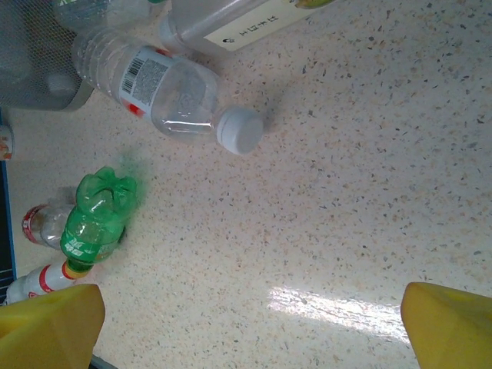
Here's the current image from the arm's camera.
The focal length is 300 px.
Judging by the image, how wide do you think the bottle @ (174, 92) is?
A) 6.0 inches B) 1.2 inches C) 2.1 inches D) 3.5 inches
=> C)
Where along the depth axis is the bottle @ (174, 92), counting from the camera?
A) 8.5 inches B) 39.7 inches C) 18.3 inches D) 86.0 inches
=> A)
